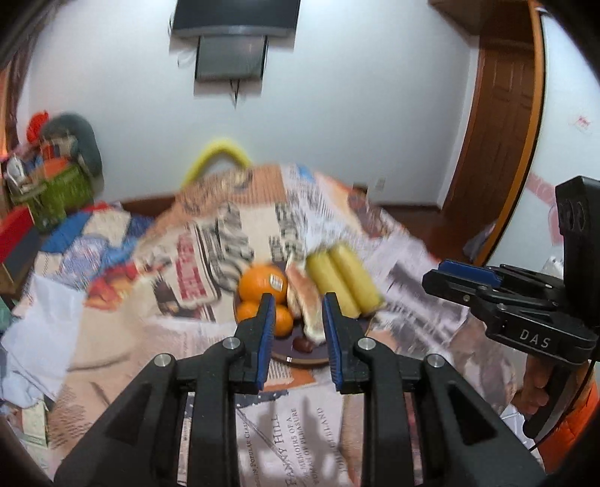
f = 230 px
1. distance camera the spot at pixel 439,249
Answer in m.
1.61
2. Distance of the spot at pixel 300,117 from the lens? Answer in m.
1.35
3. What is the Euclidean distance between the spot at pixel 479,159 and the spot at pixel 118,174? Answer in m.
2.90
4. From where the camera stands, is the spot at pixel 118,174 or the spot at pixel 256,398 closer?
spot at pixel 256,398
5. Can you tell me which is farther away, the spot at pixel 325,54 or the spot at pixel 425,203?
spot at pixel 425,203
6. What's the depth to the spot at pixel 479,159? Answer in m.
1.54
